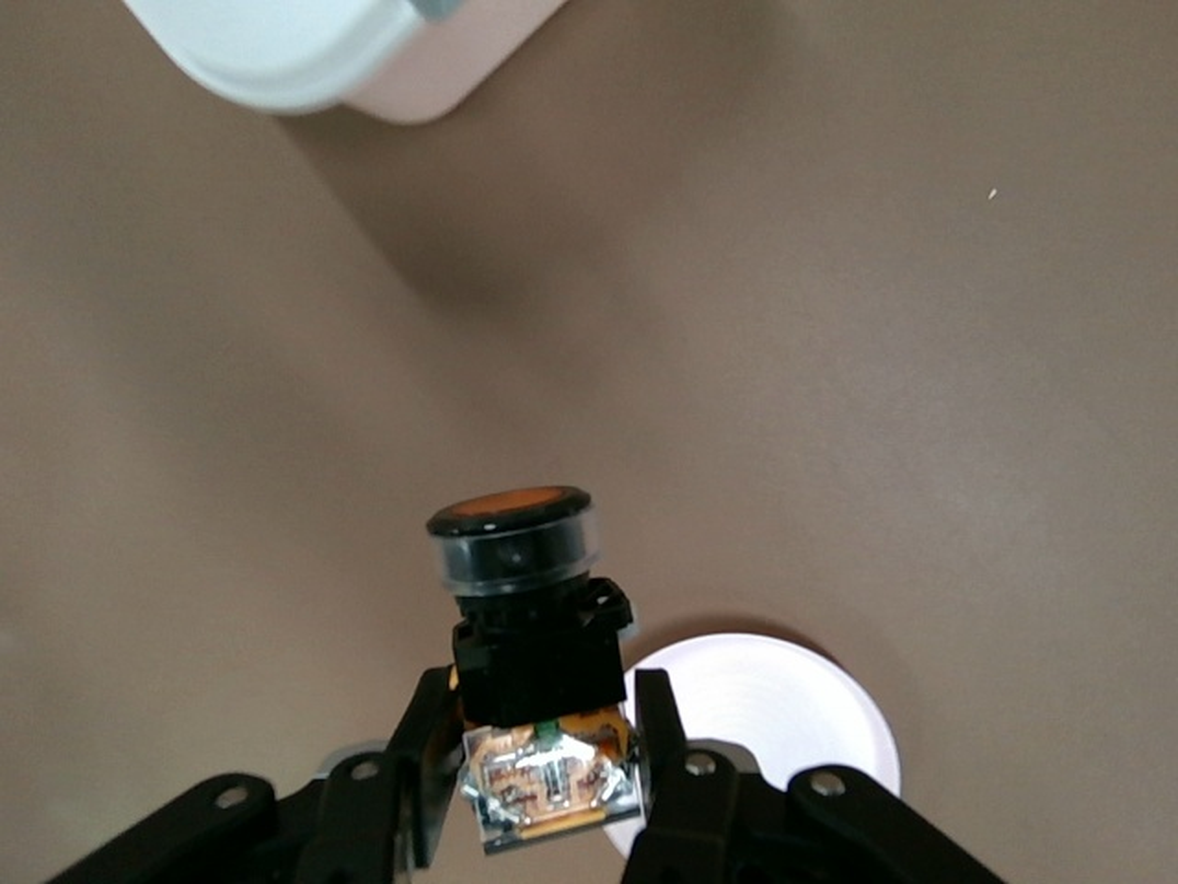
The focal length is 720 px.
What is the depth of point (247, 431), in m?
0.458
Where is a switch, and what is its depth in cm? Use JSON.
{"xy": [525, 599], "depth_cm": 13.3}
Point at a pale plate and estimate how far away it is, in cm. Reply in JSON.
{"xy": [781, 719], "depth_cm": 42.5}
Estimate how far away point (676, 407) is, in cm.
41.2
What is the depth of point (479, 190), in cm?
40.8
